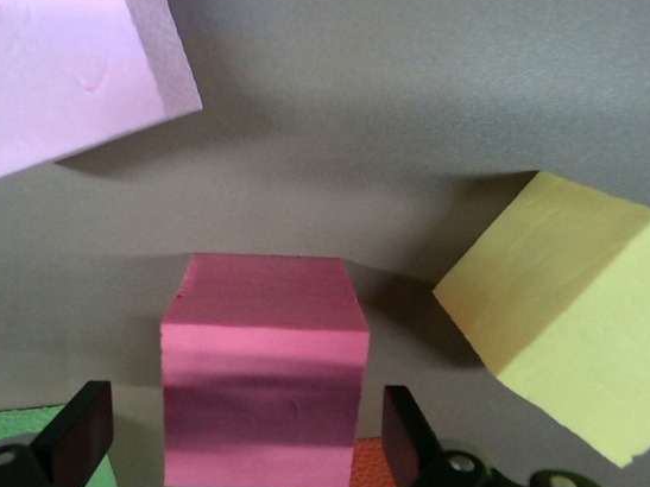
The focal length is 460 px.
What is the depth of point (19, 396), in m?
0.207
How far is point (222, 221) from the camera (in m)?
0.182
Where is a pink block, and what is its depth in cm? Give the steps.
Pixel: (266, 333)
Edge pixels: (163, 370), (362, 375)
Size in the image = sqrt((362 - 163)^2 + (375 - 370)^2) = 199 px
Real size: about 5.8 cm
Distance = focal length * real size / size in the image = 460 * 5.8 / 199 = 13.4 cm
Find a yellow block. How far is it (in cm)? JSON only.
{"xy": [549, 295], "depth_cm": 13.9}
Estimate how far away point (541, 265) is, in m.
0.149
